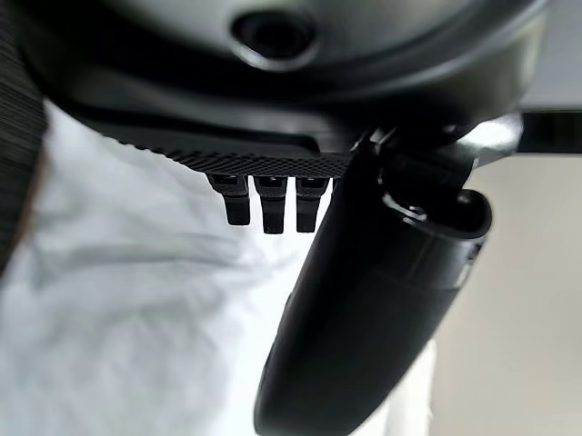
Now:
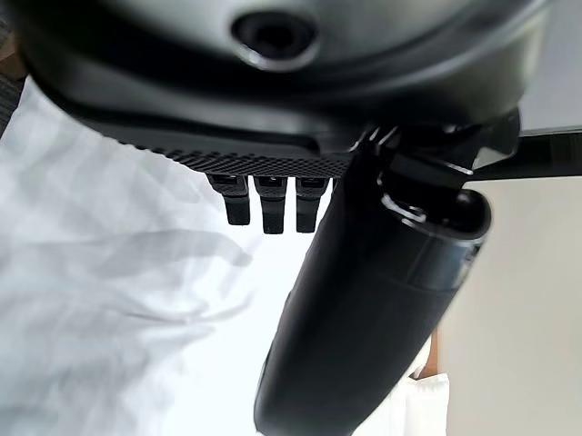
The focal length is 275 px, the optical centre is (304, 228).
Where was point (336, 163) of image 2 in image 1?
on the gripper
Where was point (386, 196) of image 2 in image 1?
on the gripper
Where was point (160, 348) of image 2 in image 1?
[208, 281]
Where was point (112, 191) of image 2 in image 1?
hidden
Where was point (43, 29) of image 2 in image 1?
on the gripper
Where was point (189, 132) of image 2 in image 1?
on the gripper
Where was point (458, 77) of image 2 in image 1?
on the gripper
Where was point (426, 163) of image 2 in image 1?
on the gripper
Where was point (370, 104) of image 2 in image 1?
on the gripper
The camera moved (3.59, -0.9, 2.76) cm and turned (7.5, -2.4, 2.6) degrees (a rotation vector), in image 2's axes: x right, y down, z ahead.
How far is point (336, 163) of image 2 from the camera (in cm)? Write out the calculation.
In image 1: it moves with the camera, so can't triangulate
Depth ≈ 7.8 cm
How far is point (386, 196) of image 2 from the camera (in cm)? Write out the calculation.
In image 1: it moves with the camera, so can't triangulate
Depth ≈ 5.6 cm
